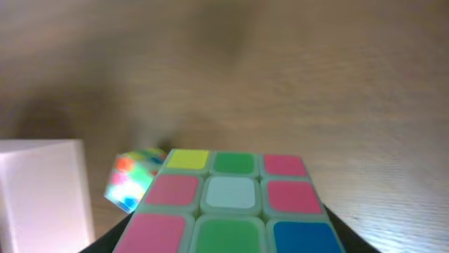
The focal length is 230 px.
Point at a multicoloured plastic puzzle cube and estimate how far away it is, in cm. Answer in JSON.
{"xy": [136, 168], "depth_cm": 24.1}
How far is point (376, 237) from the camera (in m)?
0.22
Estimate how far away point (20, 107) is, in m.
0.40
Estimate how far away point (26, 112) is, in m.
0.39
